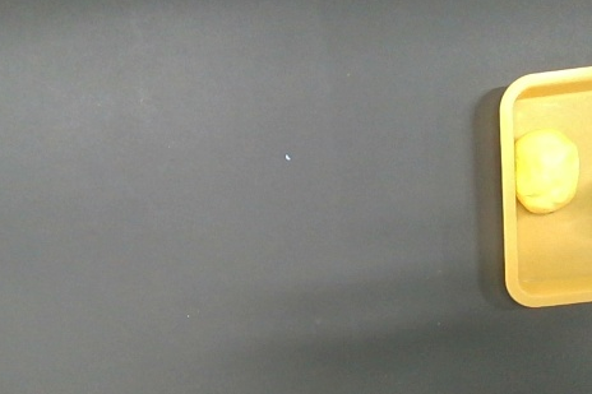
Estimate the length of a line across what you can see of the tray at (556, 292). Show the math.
Real size ≈ 26.1 cm
Opposite edges: (565, 70), (565, 304)
Size in the image = 304 - 70 = 234 px
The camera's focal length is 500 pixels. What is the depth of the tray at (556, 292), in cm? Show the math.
Distance = focal length * real size / size in the image = 500 * 26.1 / 234 = 55.8 cm
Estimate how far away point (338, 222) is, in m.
0.591
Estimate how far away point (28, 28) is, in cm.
56.4
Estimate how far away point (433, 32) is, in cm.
55.5
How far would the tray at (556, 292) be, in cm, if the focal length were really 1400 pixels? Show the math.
Distance = focal length * real size / size in the image = 1400 * 26.1 / 234 = 156.2 cm
